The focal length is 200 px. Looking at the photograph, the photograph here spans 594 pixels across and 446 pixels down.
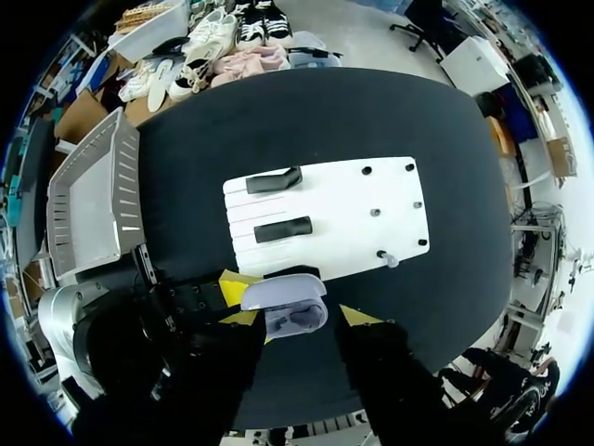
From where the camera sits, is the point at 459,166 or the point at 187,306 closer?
the point at 187,306

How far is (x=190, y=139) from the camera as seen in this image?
0.817ft

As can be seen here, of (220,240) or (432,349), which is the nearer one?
(220,240)

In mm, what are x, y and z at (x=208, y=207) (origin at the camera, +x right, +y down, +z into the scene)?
(-132, -37, 256)

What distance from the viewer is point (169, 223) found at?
0.826ft

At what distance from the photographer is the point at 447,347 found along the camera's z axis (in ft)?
1.014

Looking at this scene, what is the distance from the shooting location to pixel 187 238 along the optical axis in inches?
10.04

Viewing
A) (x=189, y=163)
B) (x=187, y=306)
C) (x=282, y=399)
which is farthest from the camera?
(x=282, y=399)

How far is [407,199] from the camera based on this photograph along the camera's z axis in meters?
0.269

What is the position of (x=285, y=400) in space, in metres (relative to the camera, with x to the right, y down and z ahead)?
(-0.031, 0.330, 0.279)

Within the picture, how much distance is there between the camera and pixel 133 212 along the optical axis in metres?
0.222

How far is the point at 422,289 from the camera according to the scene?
29.0 cm

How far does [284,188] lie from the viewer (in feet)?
0.782

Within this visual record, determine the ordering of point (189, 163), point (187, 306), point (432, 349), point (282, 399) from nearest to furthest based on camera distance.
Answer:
point (187, 306), point (189, 163), point (282, 399), point (432, 349)

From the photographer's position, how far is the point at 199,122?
0.816 feet

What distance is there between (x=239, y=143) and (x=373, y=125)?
213 millimetres

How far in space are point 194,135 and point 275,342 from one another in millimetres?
352

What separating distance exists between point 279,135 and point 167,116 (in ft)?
0.714

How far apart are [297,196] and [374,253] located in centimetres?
13.6

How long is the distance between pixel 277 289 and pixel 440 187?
34.3 cm

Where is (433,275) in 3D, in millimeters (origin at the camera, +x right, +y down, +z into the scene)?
(241, 77, 291)

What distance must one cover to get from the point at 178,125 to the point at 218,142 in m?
0.094
